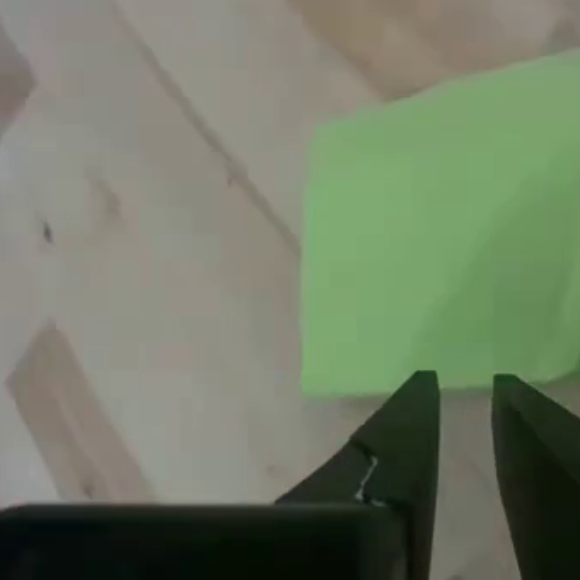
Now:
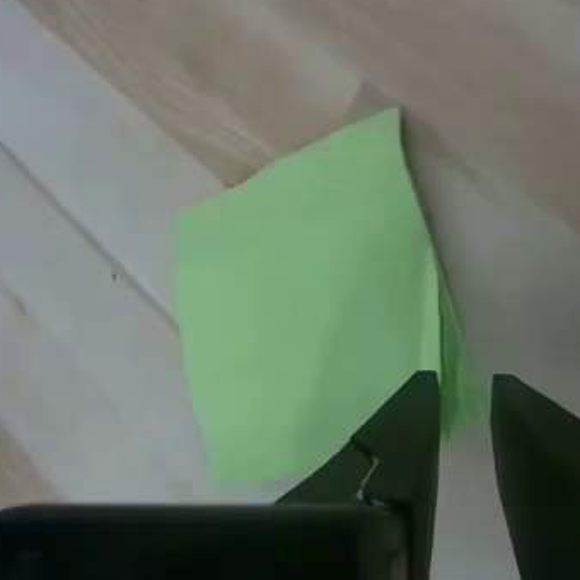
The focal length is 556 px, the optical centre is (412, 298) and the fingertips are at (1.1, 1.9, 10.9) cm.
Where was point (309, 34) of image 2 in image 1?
out of view
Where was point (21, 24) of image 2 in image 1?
out of view
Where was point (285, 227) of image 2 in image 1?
[448, 147]
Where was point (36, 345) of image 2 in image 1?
[120, 244]
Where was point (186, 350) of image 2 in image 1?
[301, 262]
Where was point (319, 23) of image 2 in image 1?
out of view
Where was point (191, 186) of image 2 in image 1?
[347, 99]
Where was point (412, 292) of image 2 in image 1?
[575, 227]
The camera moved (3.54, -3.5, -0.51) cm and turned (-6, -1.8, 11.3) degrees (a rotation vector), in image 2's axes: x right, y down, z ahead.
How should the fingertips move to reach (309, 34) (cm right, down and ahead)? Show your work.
Same point in image 1: out of view, so can't triangulate
Depth by eye: about 12.9 cm
Right of the camera = (x - centre x) * depth / focal length = (309 - 412) * 12.9 / 556 = -2.4 cm
Down from the camera = (y - centre y) * depth / focal length = (34 - 298) * 12.9 / 556 = -6.1 cm
Offset = (right, down, depth) - fingertips = (-2.4, -6.1, 12.9) - (1.1, 1.9, 10.9) = (-3.5, -8.0, 2.0) cm
Between the fingers? no
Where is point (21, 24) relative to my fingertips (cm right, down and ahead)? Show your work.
Same point in image 1: out of view, so can't triangulate
Depth by eye: about 17.2 cm
Right of the camera: about -12.3 cm
Down from the camera: about -8.6 cm
Offset = (right, down, depth) - fingertips = (-12.3, -8.6, 17.2) - (1.1, 1.9, 10.9) = (-13.4, -10.5, 6.3) cm
Between the fingers? no
